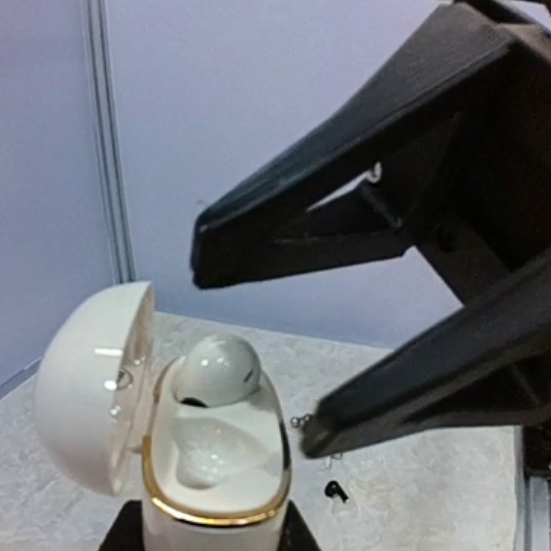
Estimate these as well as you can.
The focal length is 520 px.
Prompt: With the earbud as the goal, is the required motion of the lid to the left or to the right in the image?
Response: right

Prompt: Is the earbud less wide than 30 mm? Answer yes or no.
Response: yes

